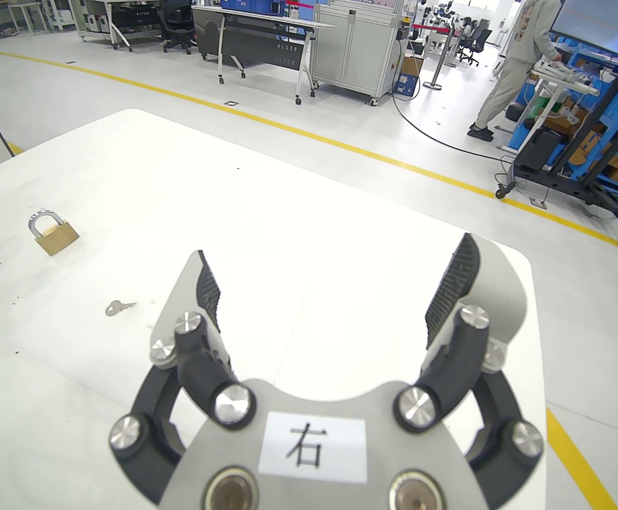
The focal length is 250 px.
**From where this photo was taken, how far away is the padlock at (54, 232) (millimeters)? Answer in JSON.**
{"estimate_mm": 331}

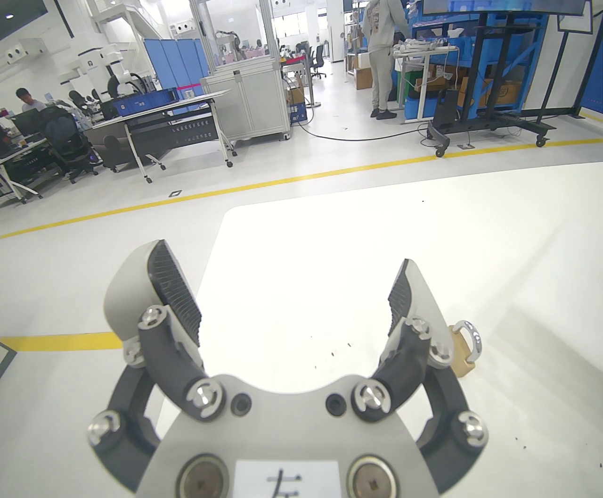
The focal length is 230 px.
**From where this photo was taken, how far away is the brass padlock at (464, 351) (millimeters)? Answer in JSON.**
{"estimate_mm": 223}

